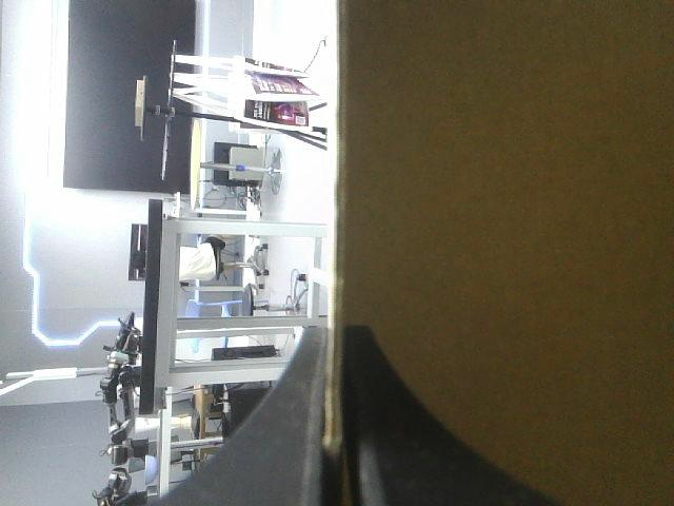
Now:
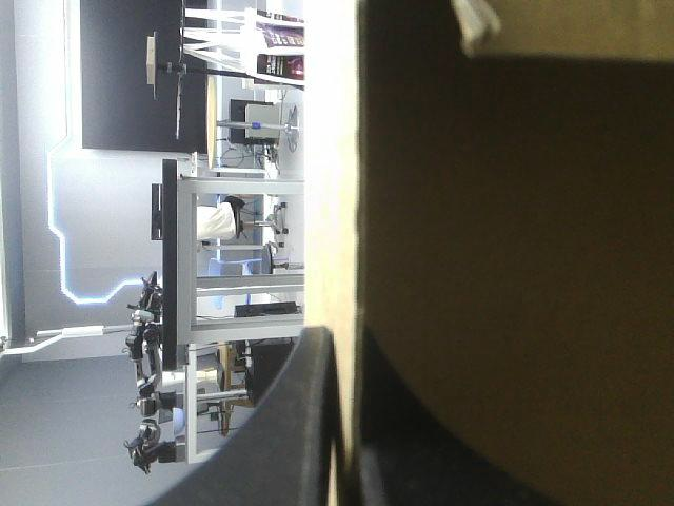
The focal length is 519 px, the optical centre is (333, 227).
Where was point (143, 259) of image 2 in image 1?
[120, 300]
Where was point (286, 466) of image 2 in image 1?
on the gripper
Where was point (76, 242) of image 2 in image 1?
[51, 283]
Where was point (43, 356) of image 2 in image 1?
[11, 400]
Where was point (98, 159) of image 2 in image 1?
[78, 199]
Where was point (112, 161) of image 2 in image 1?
[92, 201]
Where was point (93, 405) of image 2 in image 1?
[60, 453]
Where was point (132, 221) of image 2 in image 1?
[110, 262]
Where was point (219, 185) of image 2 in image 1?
[201, 225]
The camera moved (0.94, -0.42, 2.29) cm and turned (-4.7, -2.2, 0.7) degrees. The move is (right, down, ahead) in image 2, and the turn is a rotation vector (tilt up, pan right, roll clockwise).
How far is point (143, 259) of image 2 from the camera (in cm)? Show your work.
Match in image 1: (120, 300)
Lens distortion: small
Corrected for the turn = (120, 300) rotated by (4.7, 2.2, -0.7) degrees = (145, 259)
Disparity in x = 145 − 143 = 2 px, too small to triangulate
Estimated depth ≈ 438.9 cm
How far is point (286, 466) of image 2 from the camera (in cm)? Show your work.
Match in image 1: it moves with the camera, so can't triangulate
Estimated depth ≈ 6.7 cm
